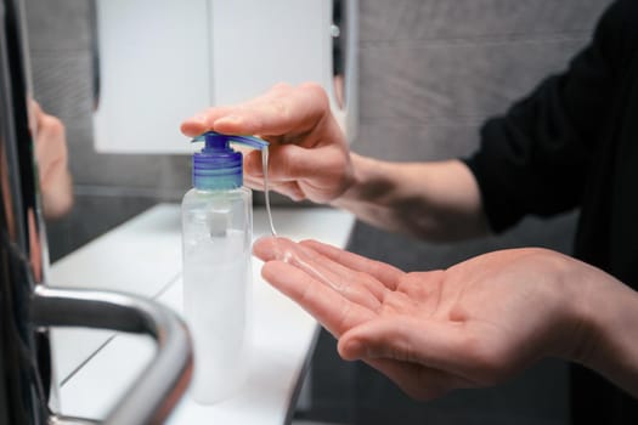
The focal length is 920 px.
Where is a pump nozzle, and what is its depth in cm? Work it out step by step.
Location: (221, 160)
Edge pixels: (193, 183), (252, 136)
Span in pixels = √((252 - 193)² + (183 - 136)²) = 75 px
Actual span ≈ 4.5 cm
Distance from the camera = focal length × actual span / span in pixels = 920 × 4.5 / 75 = 55.2 cm
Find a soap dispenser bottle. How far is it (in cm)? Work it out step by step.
Location: (218, 265)
Edge pixels: (215, 401), (220, 134)
Span in pixels = √((220 - 215)² + (401 - 134)²) = 267 px
Actual span ≈ 16.8 cm
Distance from the camera = focal length × actual span / span in pixels = 920 × 16.8 / 267 = 57.9 cm
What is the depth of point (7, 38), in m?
0.408
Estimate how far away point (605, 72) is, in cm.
83.5
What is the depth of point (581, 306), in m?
0.535
